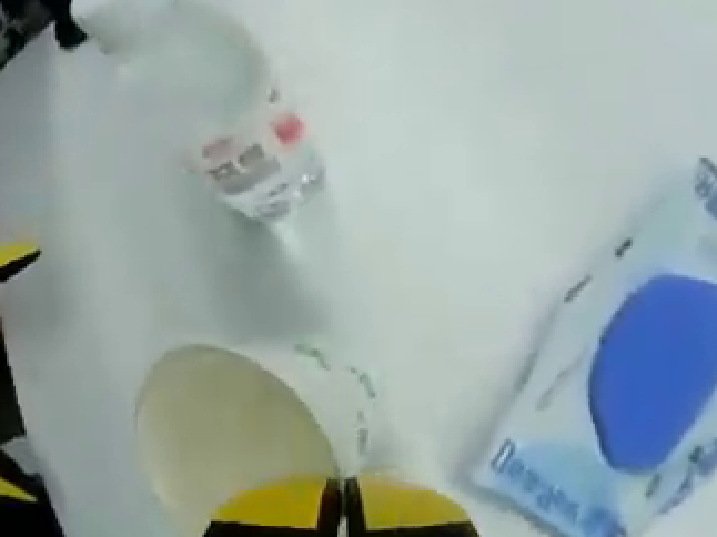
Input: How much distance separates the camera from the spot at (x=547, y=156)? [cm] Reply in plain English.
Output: From where the picture was taken, the spot at (x=547, y=156) is about 24.9 cm away.
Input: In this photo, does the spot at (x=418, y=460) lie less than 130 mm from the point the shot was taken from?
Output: Nope.
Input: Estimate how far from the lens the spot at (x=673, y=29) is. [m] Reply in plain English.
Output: Relative to the camera, the spot at (x=673, y=29) sits at a depth of 0.249 m.
